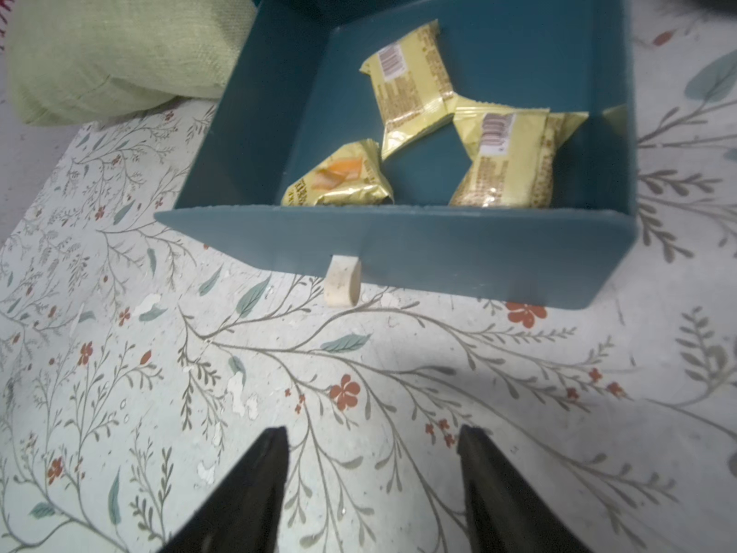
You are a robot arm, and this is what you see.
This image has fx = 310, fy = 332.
### In this image, is the bottom drawer at (x=412, y=250) over 4.4 cm away from the camera?
Yes

### In this image, is the spot at (x=162, y=195) over 10 cm away from the camera?
Yes

### In this image, is the desk at (x=220, y=363) over 8 cm away from the camera?
Yes

### In this image, is the spot at (x=429, y=91) over 30 cm away from the camera?
No

### In this image, is the spot at (x=370, y=450) over 20 cm away from the camera?
No

